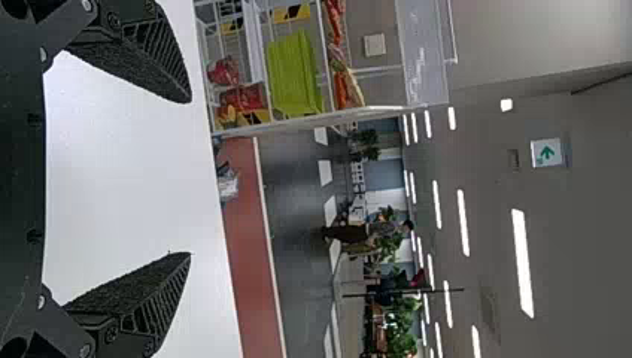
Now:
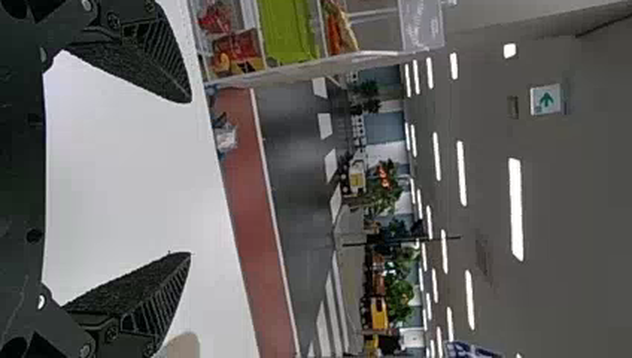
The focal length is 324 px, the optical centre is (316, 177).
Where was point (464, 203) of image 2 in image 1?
[466, 253]
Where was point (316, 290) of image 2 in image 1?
[314, 345]
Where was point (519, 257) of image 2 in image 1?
[529, 313]
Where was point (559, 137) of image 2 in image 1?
[562, 190]
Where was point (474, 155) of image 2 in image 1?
[476, 205]
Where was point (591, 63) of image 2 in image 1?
[588, 119]
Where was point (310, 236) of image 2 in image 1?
[309, 286]
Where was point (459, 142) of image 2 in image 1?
[460, 191]
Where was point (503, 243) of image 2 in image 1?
[510, 297]
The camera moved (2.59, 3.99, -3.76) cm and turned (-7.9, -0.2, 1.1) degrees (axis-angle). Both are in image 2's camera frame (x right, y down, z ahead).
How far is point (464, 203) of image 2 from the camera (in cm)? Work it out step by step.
Match in image 1: (466, 253)
Lens distortion: small
Corrected for the turn = (466, 253) rotated by (7.9, 0.2, -1.1) degrees = (465, 204)
Shift in x = 465 - 464 = 1 px, too small to triangulate
Depth ~ 633.9 cm
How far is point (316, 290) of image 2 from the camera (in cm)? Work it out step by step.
Match in image 1: (314, 345)
Lens distortion: small
Corrected for the turn = (314, 345) rotated by (7.9, 0.2, -1.1) degrees = (318, 292)
Shift in x = 318 - 316 = 2 px, too small to triangulate
Depth ~ 472.3 cm
